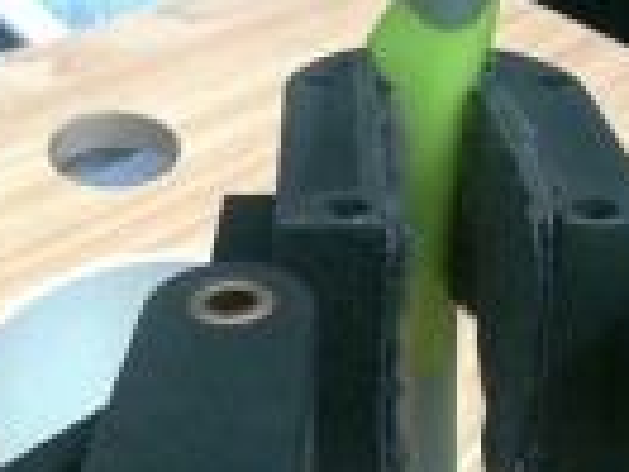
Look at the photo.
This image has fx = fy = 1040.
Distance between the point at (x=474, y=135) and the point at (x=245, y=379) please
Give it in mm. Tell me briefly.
Around 45 mm.
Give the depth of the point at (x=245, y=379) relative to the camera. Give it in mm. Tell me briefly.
Maybe 67 mm.
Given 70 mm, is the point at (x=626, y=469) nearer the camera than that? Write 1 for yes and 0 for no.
0
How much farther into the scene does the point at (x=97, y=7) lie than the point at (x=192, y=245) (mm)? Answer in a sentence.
The point at (x=97, y=7) is 1285 mm farther back.
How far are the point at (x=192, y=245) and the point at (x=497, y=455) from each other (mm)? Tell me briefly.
275 mm or so.
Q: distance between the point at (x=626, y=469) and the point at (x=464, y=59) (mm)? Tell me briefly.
Just about 42 mm.
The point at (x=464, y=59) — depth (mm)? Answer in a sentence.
The depth is 103 mm.
